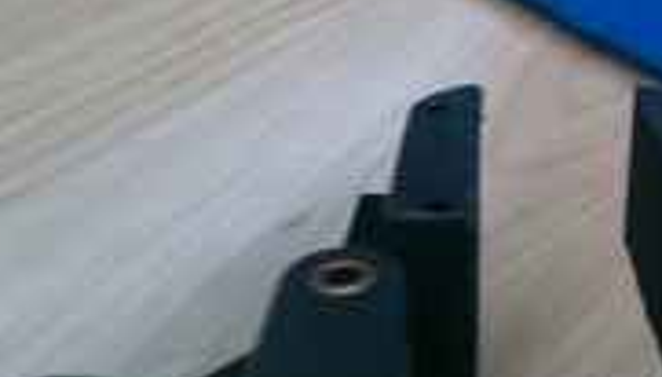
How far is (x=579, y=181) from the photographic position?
0.145 m

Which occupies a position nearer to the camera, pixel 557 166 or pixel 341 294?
pixel 341 294

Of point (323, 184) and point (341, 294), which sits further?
point (323, 184)

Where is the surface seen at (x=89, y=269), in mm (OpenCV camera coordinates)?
(-36, 12, 132)

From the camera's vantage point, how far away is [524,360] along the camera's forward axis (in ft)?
0.427

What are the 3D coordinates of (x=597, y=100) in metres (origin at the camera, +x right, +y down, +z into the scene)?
(0.054, -0.018, 0.154)

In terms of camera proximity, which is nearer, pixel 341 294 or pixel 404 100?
pixel 341 294

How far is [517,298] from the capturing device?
135 mm

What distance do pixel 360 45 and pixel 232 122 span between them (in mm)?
30

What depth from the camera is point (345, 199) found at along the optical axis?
0.140m

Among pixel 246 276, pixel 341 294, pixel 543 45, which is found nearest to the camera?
pixel 341 294

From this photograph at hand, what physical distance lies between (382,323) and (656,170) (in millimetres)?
40

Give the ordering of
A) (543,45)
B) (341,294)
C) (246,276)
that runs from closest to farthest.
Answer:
(341,294)
(246,276)
(543,45)

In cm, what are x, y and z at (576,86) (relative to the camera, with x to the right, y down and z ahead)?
(5.0, -2.1, 15.5)

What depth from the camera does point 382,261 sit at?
2.81 inches

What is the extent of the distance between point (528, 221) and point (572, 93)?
3.1 centimetres

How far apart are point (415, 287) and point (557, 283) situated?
68mm

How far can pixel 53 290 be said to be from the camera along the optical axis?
0.426ft

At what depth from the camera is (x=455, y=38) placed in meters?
0.158

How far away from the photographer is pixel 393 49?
15.6 centimetres

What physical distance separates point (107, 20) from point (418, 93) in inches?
2.32

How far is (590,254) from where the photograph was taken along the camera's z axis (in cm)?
13.9

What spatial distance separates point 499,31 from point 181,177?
0.069 metres
